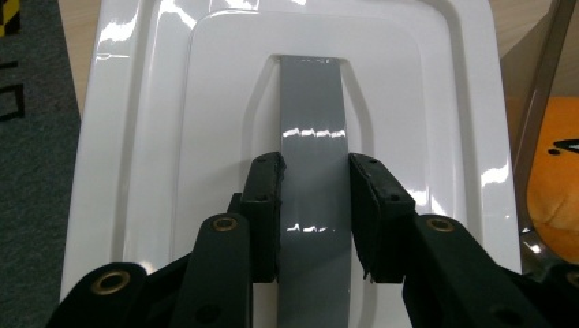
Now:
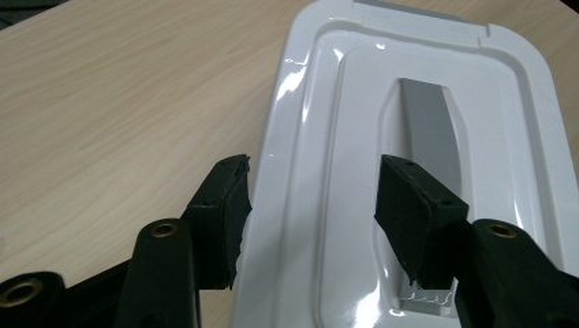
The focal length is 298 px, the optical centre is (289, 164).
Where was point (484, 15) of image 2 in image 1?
out of view
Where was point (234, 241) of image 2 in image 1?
on the gripper
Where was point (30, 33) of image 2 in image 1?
out of view
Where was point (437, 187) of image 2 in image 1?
on the gripper
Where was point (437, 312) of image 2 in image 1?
out of view
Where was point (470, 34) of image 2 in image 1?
out of view
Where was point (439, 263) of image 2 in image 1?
on the gripper
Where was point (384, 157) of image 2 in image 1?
on the gripper
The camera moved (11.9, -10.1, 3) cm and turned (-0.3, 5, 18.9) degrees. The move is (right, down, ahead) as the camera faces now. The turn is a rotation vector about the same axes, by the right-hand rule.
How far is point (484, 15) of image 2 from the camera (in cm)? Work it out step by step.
Match in image 1: out of view, so can't triangulate
Depth by eye ≈ 39.1 cm
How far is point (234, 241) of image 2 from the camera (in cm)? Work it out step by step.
Match in image 1: it moves with the camera, so can't triangulate
Depth by eye ≈ 8.3 cm
